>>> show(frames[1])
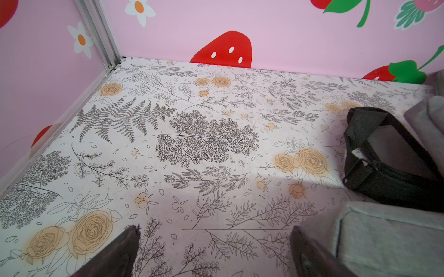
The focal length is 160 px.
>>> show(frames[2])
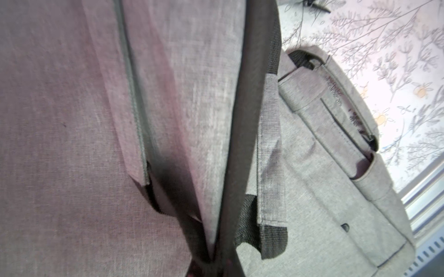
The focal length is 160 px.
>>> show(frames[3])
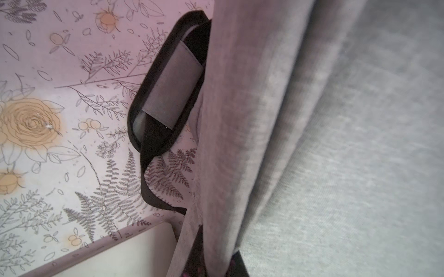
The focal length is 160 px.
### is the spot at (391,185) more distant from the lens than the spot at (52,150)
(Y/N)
N

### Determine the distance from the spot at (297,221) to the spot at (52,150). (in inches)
It comes to 8.5 inches.

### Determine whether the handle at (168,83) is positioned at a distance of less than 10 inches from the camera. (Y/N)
Y

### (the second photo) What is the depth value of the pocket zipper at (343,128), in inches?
7.0 inches, roughly.

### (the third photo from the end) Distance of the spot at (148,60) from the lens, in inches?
The spot at (148,60) sits about 14.6 inches away.

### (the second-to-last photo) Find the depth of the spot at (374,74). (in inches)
Roughly 7.6 inches.

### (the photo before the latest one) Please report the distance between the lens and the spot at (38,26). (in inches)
That's 4.1 inches.

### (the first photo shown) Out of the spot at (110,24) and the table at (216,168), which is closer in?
That's the table at (216,168).

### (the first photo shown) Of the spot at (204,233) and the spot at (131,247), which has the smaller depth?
The spot at (131,247) is closer to the camera.

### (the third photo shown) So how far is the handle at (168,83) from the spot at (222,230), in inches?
Estimated: 6.6 inches.

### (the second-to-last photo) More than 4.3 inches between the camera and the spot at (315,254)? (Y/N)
Y

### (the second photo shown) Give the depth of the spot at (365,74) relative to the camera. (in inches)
It's roughly 7.6 inches from the lens.

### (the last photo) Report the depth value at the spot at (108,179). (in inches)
Around 6.9 inches.

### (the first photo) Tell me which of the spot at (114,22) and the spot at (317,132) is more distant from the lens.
The farther one is the spot at (114,22).

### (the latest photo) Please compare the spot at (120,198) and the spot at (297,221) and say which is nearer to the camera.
Closer: the spot at (297,221)

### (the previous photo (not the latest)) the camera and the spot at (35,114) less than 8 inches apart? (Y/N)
Y

